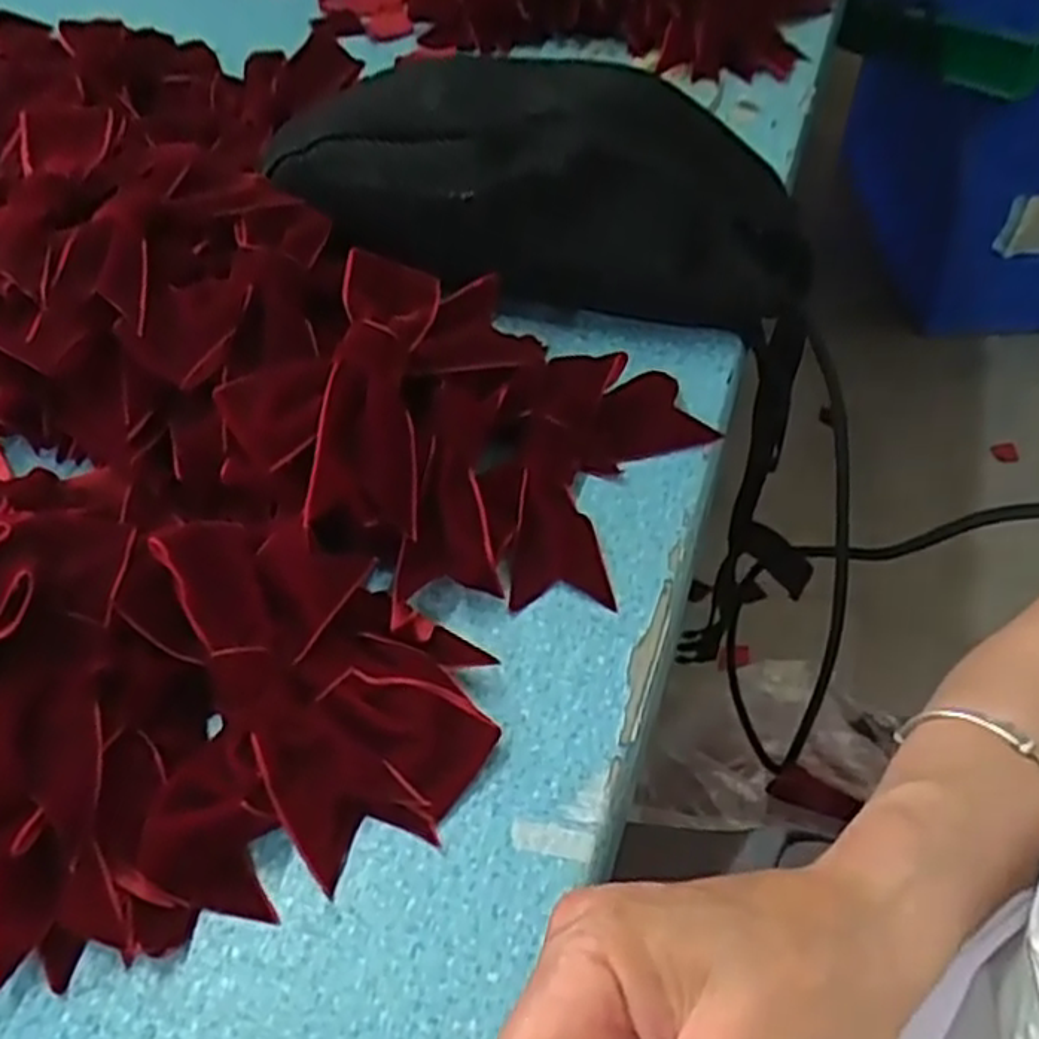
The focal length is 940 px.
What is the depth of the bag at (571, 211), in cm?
46.8
